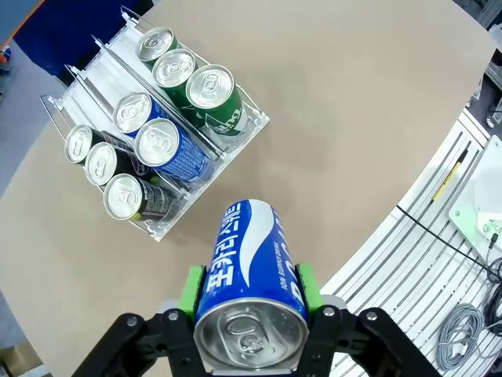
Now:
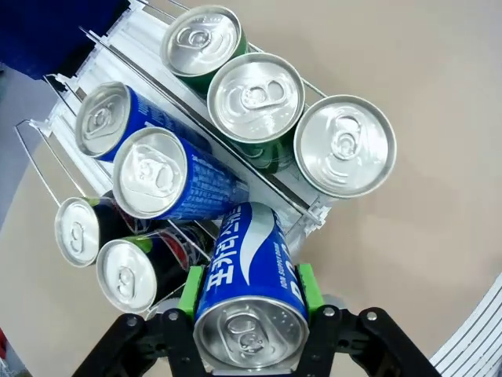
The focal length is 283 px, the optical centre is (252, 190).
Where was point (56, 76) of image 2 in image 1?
[72, 67]
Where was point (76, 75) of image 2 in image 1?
[85, 69]
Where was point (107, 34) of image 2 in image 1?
[109, 42]
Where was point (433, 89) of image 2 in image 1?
[321, 76]
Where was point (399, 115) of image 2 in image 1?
[291, 94]
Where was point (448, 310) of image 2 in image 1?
[336, 238]
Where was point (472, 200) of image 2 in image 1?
[351, 151]
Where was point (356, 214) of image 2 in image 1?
[255, 156]
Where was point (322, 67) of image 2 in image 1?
[242, 65]
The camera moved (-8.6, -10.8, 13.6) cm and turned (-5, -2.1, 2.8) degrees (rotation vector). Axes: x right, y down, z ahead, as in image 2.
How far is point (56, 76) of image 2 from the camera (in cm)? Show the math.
Same point in image 1: (72, 67)
Lens distortion: too large to triangulate
Estimated depth ≈ 30.2 cm
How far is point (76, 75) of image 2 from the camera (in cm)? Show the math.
Same point in image 1: (85, 69)
Lens distortion: too large to triangulate
Estimated depth ≈ 32.9 cm
